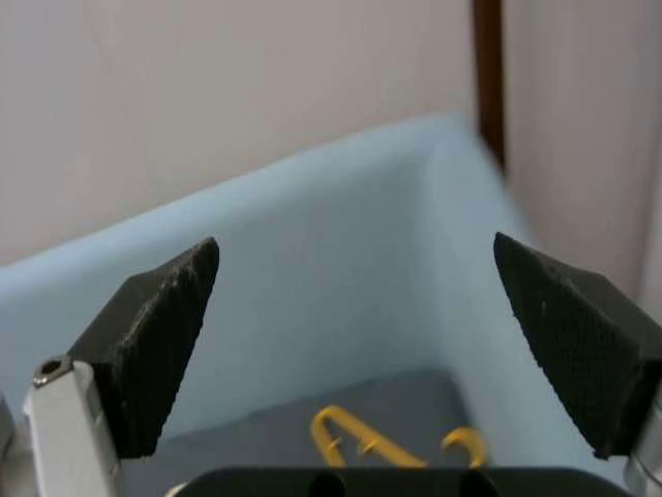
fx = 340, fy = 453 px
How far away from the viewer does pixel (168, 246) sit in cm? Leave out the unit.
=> 65.7
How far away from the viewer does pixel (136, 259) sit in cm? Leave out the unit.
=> 66.9
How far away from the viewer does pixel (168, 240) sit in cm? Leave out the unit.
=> 65.5
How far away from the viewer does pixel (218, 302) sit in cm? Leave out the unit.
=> 70.2
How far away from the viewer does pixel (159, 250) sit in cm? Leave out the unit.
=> 66.0
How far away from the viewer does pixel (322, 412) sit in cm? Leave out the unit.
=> 74.3
